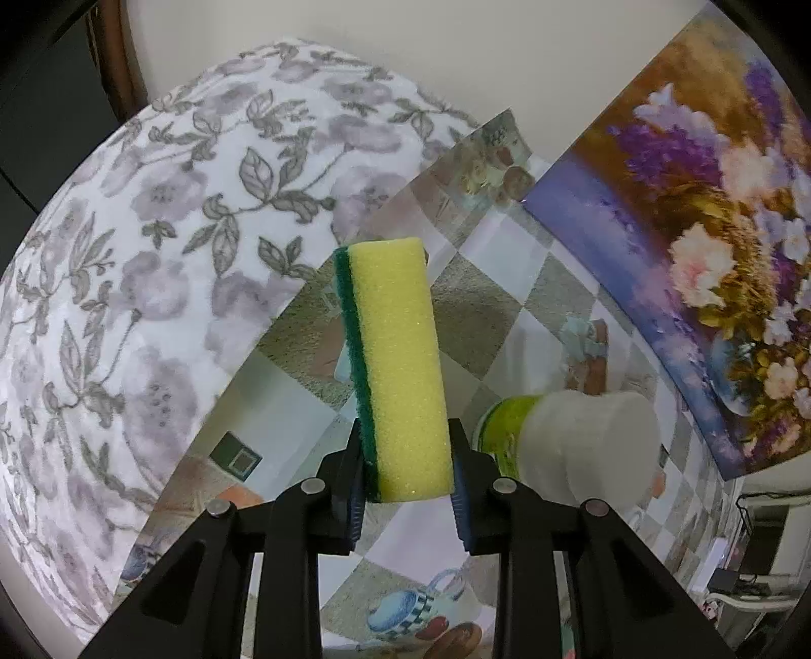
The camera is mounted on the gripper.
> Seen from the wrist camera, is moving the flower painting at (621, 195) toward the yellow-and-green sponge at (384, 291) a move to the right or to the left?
left
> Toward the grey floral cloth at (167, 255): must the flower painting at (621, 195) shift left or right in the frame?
left
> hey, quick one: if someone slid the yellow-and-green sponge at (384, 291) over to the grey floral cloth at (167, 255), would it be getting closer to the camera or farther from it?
farther
